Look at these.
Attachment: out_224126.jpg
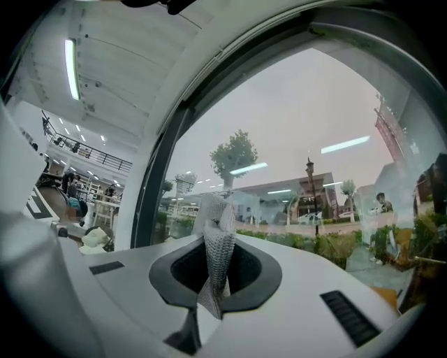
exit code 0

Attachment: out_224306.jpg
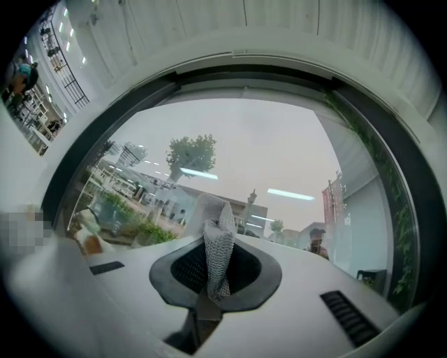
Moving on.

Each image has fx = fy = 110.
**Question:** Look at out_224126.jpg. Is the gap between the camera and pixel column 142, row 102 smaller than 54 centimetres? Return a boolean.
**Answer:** false

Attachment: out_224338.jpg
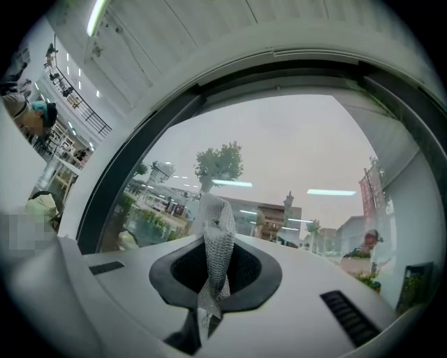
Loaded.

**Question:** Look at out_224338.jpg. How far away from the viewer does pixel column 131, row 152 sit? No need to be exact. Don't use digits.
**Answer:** fifty-six centimetres

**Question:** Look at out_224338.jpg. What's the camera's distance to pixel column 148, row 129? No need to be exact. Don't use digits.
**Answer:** sixty-five centimetres

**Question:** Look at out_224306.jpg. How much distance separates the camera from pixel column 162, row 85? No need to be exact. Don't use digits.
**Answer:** eighty-nine centimetres

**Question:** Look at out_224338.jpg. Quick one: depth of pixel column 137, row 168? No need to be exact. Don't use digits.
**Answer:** sixty centimetres

